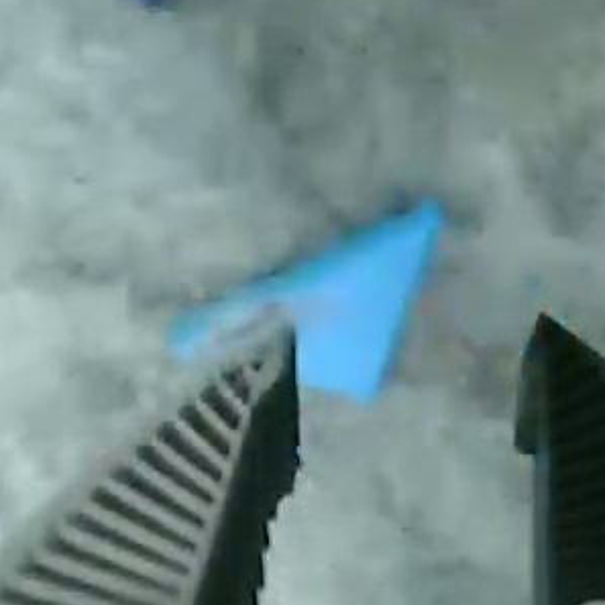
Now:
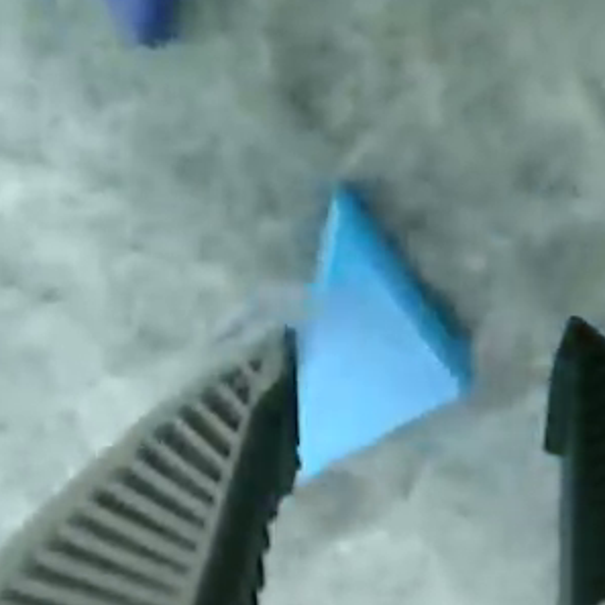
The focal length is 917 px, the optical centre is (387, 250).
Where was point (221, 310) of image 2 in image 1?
[142, 255]
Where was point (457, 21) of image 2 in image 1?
[420, 61]
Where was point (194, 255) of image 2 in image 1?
[131, 201]
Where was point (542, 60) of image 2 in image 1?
[482, 113]
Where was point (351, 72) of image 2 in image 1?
[318, 79]
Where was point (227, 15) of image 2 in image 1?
out of view
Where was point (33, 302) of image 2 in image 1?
out of view
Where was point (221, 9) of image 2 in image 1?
out of view
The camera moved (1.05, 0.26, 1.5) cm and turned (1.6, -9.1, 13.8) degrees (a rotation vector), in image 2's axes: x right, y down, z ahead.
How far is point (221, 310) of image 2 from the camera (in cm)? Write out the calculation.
Match in image 1: (142, 255)
Lens distortion: small
Corrected for the turn = (142, 255) rotated by (-1.6, 9.1, -13.8) degrees = (302, 319)
Parallax in x = 302 - 221 = 81 px
Pixels from centre = 302 - 387 = -85 px
Depth = (focal length · move right - pixels from centre · move ahead) / parallax = (917 · 1.05 - (-85) · 1.5) / 81 = (962.85 - (-127.5)) / 81 = 1090.35 / 81 = 13.5 cm
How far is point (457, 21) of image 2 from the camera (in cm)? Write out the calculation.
Match in image 1: (420, 61)
Lens distortion: small
Corrected for the turn = (420, 61) rotated by (-1.6, 9.1, -13.8) degrees = (522, 65)
Parallax in x = 522 - 457 = 65 px
Pixels from centre = 522 - 387 = 135 px
Depth = (focal length · move right - pixels from centre · move ahead) / parallax = (917 · 1.05 - 135 · 1.5) / 65 = (962.85 - 202.5) / 65 = 760.35 / 65 = 11.7 cm
